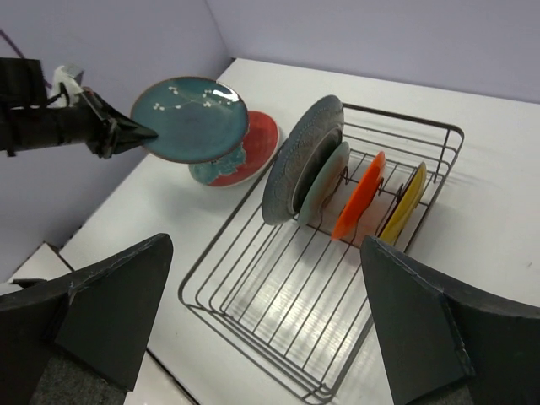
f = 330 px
Which direction in the image, down or up, should the blue-flowered plate at x=315, y=137 be moved toward the yellow plate at x=396, y=223? Down
As seen from the wrist camera, should the yellow plate at x=396, y=223 be pushed left or right so that it lines up with the gripper? Left
Is the gripper situated to the left of the blue-flowered plate at x=315, y=137? Yes
